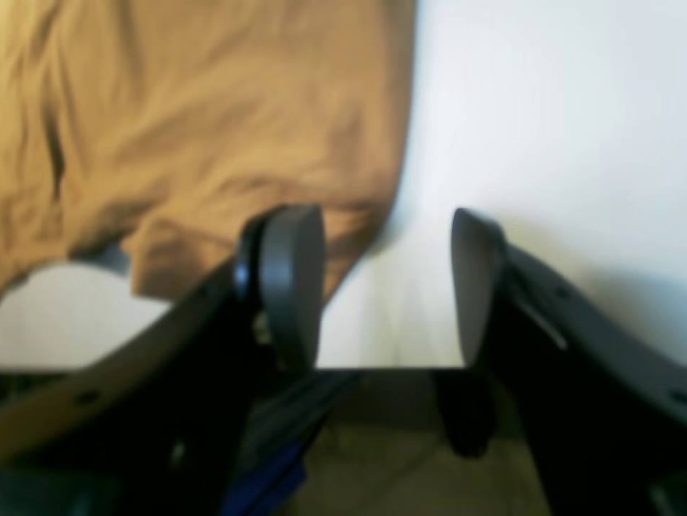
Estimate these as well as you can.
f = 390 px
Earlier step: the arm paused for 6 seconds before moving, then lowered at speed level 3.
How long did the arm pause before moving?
6 seconds
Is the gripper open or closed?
The gripper is open, with a gap between its two dark fingers.
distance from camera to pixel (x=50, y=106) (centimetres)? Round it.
Around 32 cm
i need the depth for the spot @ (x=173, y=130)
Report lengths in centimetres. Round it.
Around 25 cm
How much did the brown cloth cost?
Can't tell from the photo.
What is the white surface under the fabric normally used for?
It looks like a tabletop, which is normally used for putting things on while working.
